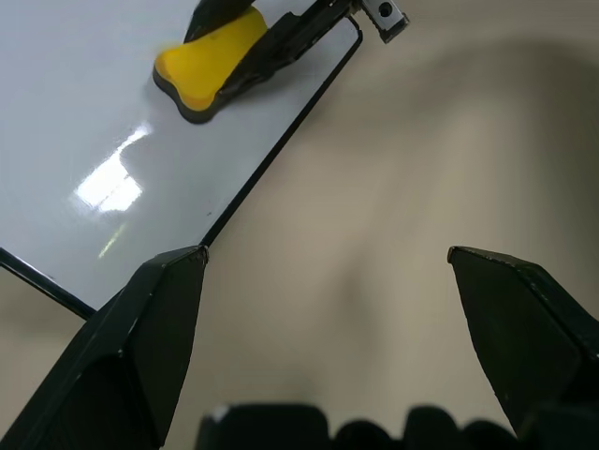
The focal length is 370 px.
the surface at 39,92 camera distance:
15.9 cm
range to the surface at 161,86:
18.7 cm
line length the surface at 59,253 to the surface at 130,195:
3.8 cm
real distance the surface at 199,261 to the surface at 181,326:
2.3 cm
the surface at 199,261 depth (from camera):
10.0 cm
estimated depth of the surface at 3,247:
13.8 cm
